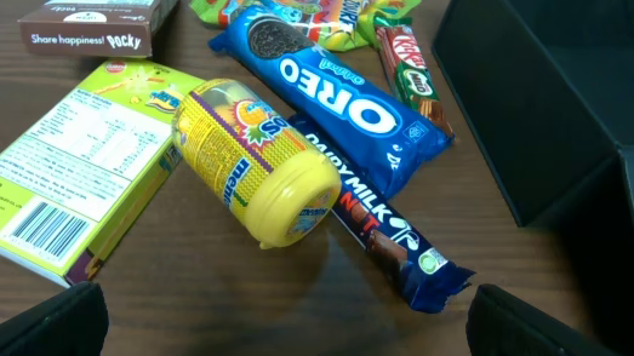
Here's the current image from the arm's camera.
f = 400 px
- lateral correction for the brown snack pack at <102, 19>: left by 4.4 inches
- Aim at the brown snack pack at <102, 19> image vertical direction: up
- the brown snack pack at <102, 19> depth (from camera): 9.6 inches
